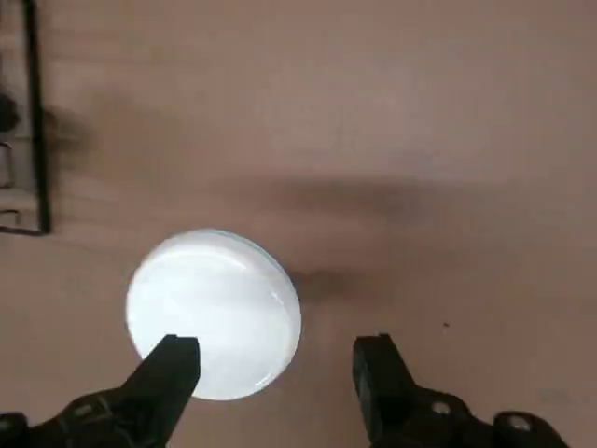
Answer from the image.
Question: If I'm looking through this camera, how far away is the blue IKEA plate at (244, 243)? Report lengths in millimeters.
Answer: Around 343 mm.

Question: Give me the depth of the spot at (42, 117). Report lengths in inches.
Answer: Around 14.1 in.

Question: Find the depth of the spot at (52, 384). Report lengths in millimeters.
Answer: Around 428 mm.

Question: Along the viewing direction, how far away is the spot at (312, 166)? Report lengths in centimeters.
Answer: Around 33.0 cm.

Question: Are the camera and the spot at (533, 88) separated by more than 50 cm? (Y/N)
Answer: N.

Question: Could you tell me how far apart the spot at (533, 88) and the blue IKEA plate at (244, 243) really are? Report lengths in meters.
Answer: Around 0.279 m.

